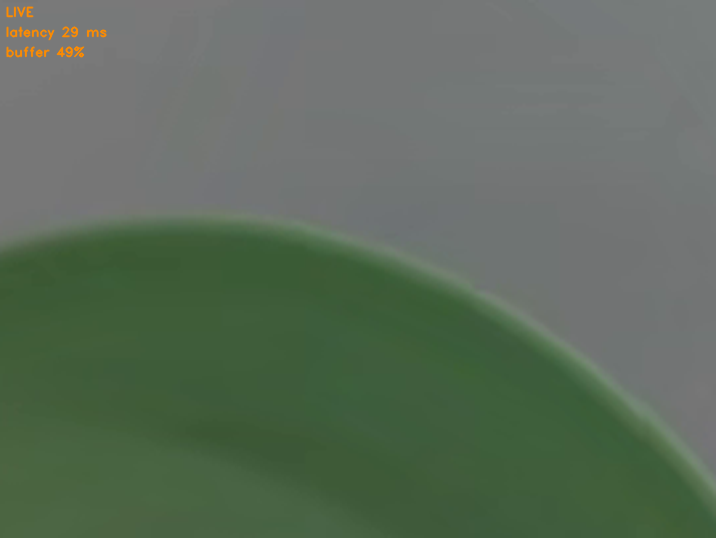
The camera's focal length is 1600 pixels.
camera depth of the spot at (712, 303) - 429 mm
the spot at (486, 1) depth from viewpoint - 432 mm
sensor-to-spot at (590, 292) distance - 433 mm
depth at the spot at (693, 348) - 429 mm
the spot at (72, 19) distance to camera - 450 mm
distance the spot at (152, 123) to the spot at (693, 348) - 161 mm
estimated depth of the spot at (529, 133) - 433 mm
